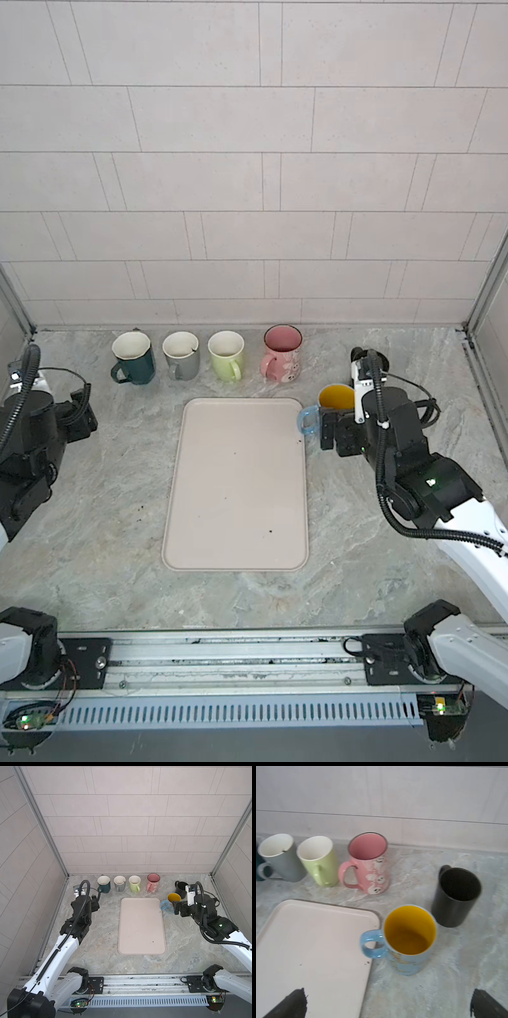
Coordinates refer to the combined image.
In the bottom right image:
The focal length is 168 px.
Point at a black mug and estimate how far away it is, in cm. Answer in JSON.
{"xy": [455, 900], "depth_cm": 30.7}
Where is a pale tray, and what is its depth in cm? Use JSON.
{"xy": [300, 949], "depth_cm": 37.3}
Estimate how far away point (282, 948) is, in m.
0.38
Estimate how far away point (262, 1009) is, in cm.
31.5
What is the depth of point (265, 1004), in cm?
31.8
